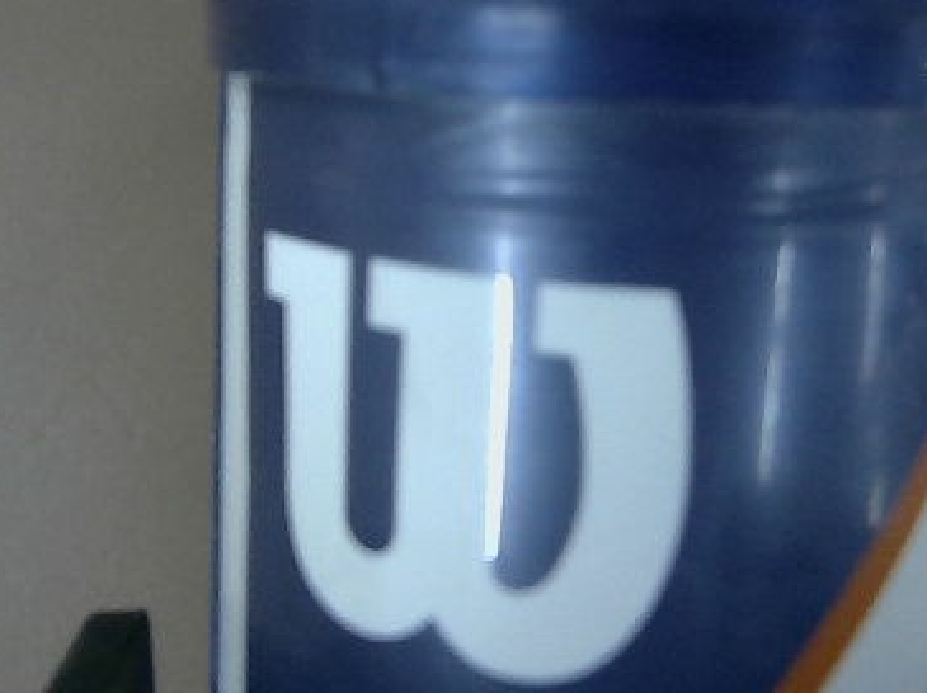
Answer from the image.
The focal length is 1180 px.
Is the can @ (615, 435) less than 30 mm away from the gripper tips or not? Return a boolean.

false

